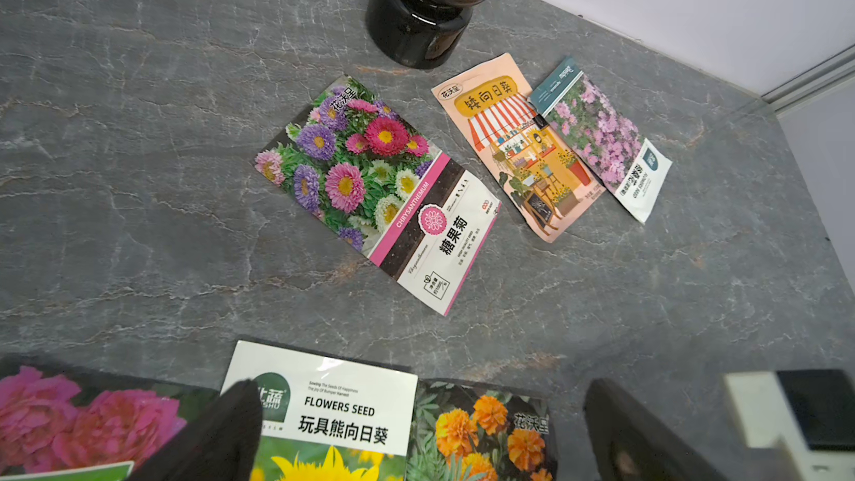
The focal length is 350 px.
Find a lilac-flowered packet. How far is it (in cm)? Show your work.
Location: (617, 152)
Edge pixels: (547, 78), (657, 194)
Apparent span = √((657 − 547)² + (194 − 78)²) = 160 px
Real span ≈ 17.1 cm
Distance = focal length × real span / apparent span = 350 × 17.1 / 160 = 37.4 cm
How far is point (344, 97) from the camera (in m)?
0.290
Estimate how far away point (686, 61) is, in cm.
55.8
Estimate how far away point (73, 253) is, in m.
0.194
